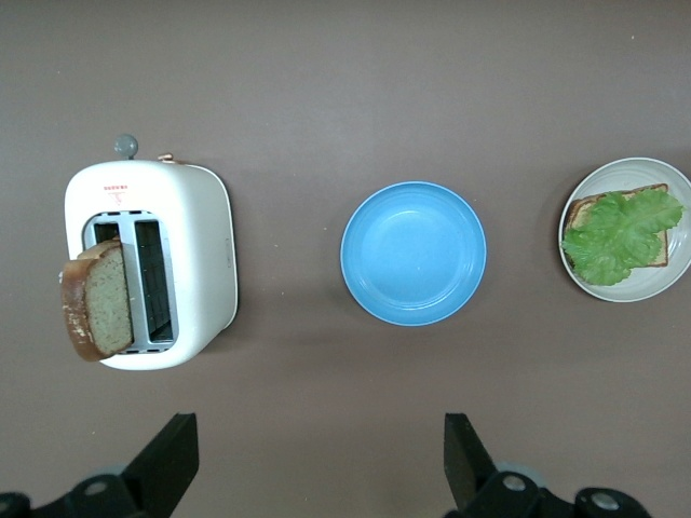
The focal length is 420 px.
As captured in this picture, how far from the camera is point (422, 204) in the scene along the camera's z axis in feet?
1.88

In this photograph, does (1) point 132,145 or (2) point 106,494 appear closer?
(2) point 106,494

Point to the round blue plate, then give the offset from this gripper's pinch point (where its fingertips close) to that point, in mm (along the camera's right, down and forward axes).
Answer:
(414, 251), offset (101, -79, 422)

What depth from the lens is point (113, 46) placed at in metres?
0.54

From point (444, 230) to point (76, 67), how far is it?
538 mm

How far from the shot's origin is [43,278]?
593 millimetres

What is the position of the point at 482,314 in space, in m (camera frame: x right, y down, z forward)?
(0.193, 0.074, 0.608)

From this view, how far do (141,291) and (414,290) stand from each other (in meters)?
0.35

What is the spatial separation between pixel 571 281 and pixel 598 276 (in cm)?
3.8

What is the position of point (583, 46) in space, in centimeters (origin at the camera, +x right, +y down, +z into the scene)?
(31.1, -28.8, 55.0)

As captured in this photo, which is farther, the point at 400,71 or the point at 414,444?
the point at 414,444

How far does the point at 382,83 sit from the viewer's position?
0.56 m

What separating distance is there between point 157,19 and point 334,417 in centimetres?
60.2

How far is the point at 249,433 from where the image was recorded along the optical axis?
2.082 ft

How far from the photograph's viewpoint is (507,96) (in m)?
0.56

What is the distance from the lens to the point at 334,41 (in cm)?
54.5

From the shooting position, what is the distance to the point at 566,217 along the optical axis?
0.58 m

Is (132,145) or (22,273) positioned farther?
(22,273)
